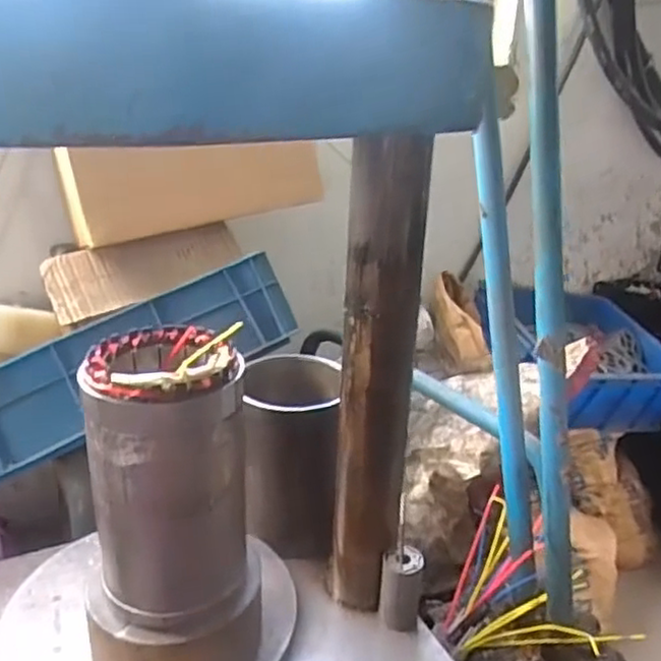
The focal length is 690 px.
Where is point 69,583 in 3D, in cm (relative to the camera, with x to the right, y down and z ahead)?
(-25.1, 24.3, 66.3)

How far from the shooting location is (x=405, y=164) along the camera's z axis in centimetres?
52.6

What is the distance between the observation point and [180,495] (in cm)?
50.7

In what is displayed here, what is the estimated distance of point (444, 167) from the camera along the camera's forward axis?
3.958 ft

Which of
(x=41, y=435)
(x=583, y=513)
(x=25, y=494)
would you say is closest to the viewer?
(x=41, y=435)

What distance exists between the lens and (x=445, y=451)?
0.911 m

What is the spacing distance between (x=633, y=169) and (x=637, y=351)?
16.89 inches

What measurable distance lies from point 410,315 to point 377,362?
0.160 ft

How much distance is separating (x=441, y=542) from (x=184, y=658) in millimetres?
407

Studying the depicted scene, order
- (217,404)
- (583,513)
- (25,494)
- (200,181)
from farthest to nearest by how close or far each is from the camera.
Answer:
(583,513) → (25,494) → (200,181) → (217,404)

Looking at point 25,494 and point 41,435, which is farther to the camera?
point 25,494

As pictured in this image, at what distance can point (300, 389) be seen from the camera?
0.797 metres

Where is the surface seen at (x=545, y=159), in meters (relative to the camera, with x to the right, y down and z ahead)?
(0.190, -0.152, 0.610)

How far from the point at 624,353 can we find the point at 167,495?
1.167 metres

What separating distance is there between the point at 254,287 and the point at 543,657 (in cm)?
52.8

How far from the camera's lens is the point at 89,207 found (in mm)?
801

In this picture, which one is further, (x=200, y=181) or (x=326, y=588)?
(x=200, y=181)

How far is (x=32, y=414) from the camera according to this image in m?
0.792

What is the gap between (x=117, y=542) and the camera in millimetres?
524

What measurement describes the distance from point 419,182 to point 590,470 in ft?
2.986

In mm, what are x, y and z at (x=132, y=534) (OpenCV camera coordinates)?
(-148, 152, 514)

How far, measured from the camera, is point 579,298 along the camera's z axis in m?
1.551

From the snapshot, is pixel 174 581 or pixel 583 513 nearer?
pixel 174 581
